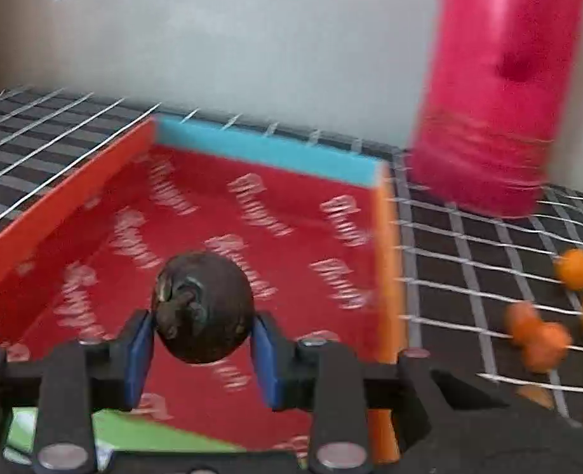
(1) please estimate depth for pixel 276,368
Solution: 4.0 in
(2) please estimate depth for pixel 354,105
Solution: 20.4 in
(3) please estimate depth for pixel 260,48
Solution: 19.8 in
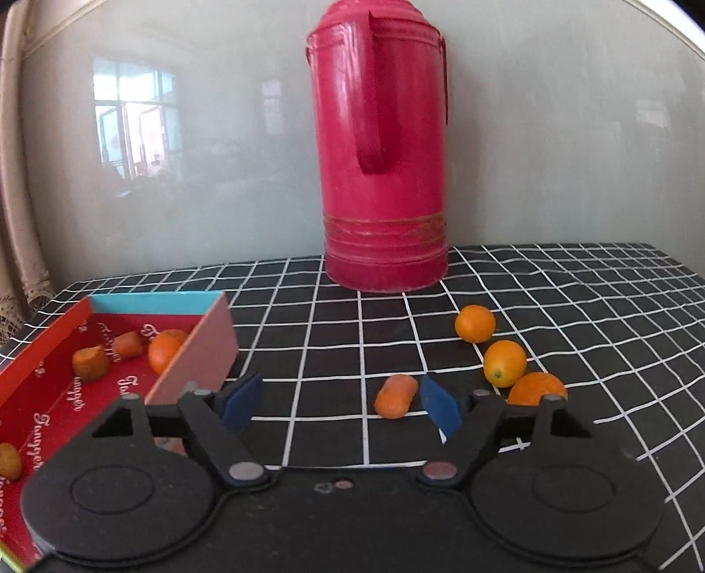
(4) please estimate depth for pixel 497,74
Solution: 13.8 in
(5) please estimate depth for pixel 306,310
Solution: 12.4 in
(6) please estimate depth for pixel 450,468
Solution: 2.4 in
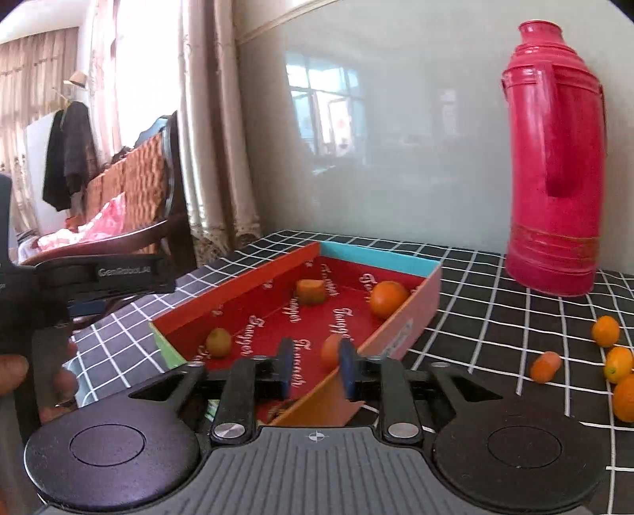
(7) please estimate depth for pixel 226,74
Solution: 21.5 in
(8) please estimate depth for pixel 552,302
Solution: 10.4 in
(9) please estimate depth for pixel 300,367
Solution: 9.6 in
